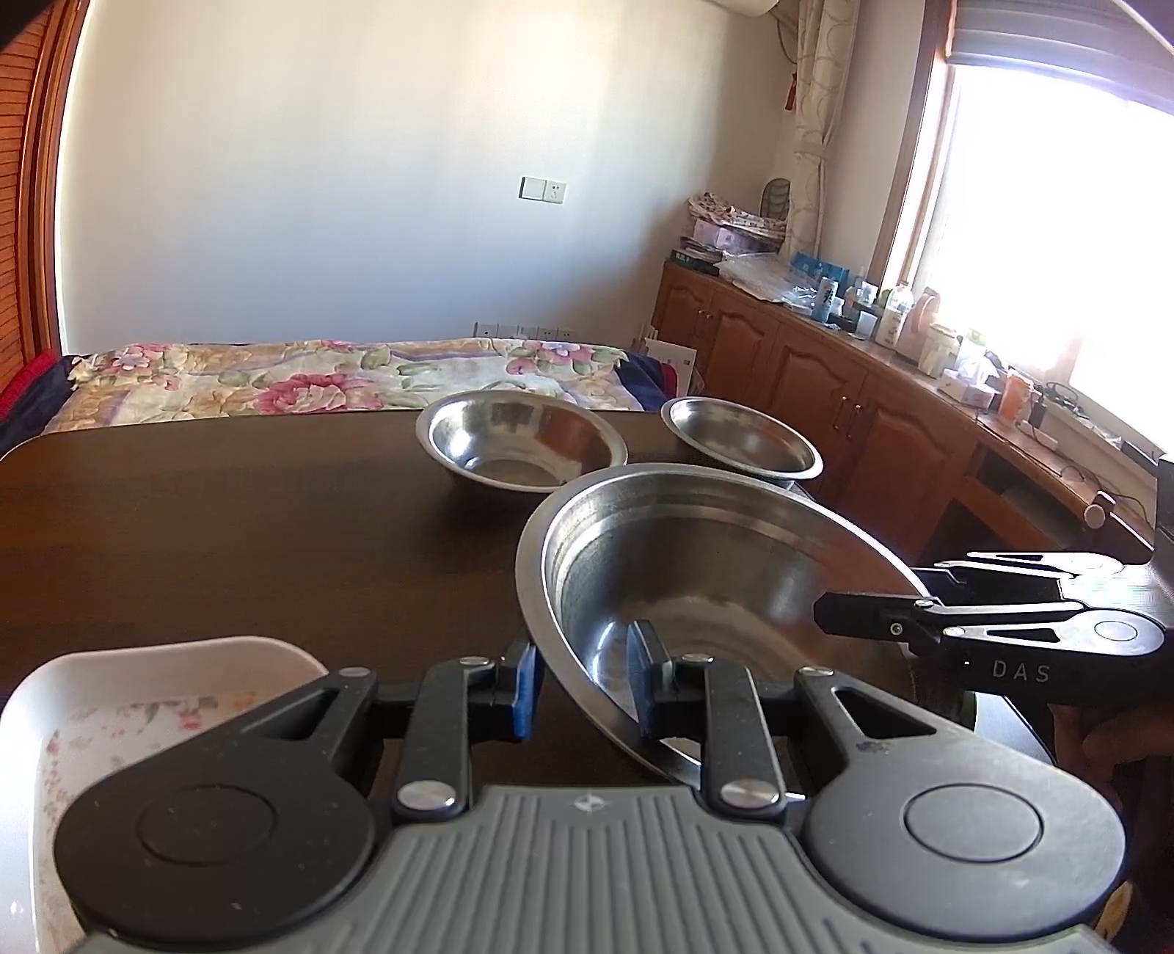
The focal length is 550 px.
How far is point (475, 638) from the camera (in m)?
0.248
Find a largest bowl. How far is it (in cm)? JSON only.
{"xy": [727, 561], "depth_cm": 23.0}
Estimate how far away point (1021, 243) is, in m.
1.204
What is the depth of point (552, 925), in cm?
4.1
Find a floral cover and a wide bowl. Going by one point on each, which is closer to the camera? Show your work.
Floral cover: at (140, 382), depth ≈ 85.1 cm
Wide bowl: at (519, 442), depth ≈ 37.4 cm
Depths: 37.4 < 85.1
Answer: wide bowl
